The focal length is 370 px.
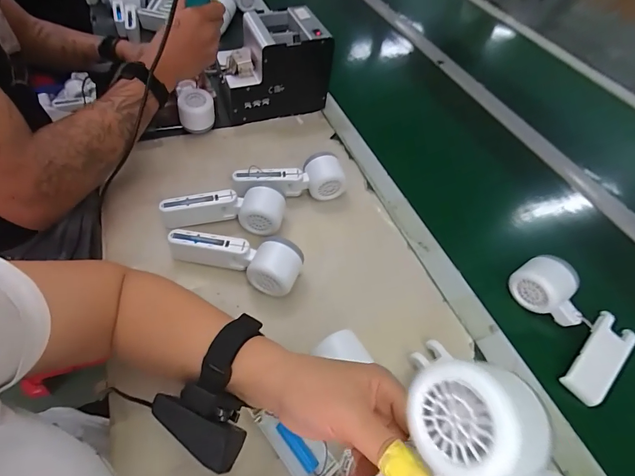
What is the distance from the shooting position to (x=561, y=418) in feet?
1.430

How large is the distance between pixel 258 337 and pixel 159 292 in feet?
0.345

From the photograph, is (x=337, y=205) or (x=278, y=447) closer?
(x=278, y=447)

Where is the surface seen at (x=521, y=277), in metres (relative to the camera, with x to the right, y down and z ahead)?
(0.252, 0.047, 0.493)

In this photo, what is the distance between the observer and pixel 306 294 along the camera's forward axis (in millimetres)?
477

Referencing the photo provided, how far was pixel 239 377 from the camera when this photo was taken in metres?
0.280

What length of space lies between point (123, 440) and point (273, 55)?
21.14 inches

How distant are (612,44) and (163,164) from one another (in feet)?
6.282

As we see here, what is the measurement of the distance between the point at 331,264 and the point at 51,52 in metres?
0.634

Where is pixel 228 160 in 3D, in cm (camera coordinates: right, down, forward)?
(-14.9, -12.8, 58.1)

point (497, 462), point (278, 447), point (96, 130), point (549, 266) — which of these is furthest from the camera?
point (549, 266)

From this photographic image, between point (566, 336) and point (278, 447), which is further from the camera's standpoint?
point (566, 336)

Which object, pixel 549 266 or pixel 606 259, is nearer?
pixel 549 266

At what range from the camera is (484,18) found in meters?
1.540

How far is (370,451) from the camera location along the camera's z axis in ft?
0.755

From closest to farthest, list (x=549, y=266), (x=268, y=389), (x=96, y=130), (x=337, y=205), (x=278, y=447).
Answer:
(x=268, y=389) → (x=278, y=447) → (x=96, y=130) → (x=549, y=266) → (x=337, y=205)

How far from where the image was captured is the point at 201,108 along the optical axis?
559 mm

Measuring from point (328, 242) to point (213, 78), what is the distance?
1.452ft

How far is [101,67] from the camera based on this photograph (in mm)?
589

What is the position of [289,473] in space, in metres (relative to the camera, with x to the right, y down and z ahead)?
(-0.029, 0.218, 0.361)

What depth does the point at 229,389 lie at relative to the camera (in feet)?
0.945

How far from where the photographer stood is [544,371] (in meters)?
0.469
